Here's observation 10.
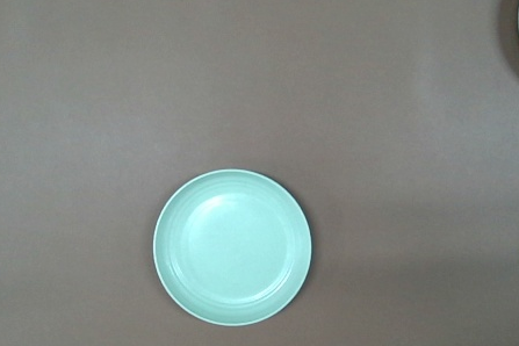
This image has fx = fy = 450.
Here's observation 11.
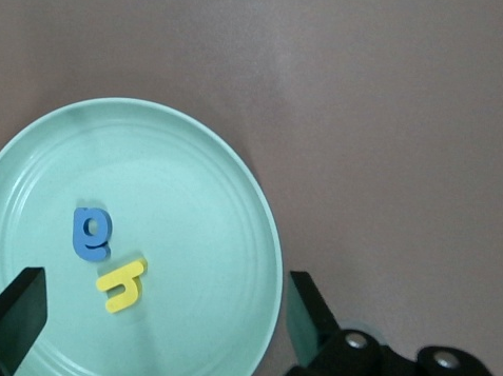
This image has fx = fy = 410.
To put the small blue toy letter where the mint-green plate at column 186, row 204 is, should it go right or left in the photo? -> right
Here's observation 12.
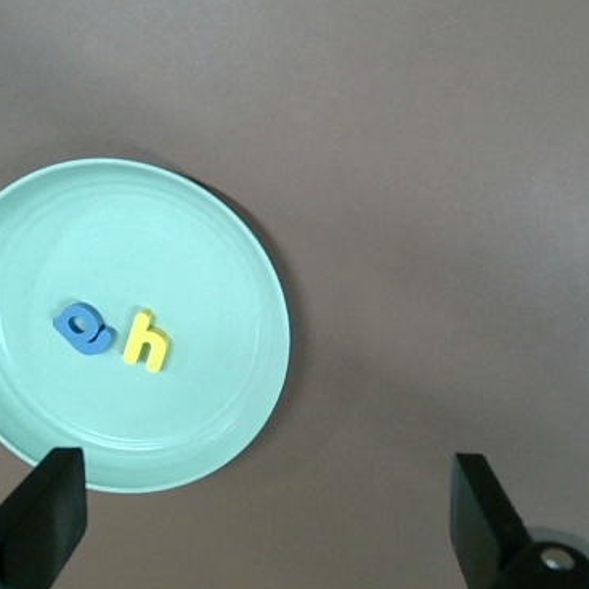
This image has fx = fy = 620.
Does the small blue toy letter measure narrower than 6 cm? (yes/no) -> yes
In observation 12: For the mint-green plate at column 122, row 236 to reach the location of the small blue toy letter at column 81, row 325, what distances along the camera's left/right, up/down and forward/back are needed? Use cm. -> left: 3; down: 5; forward: 1
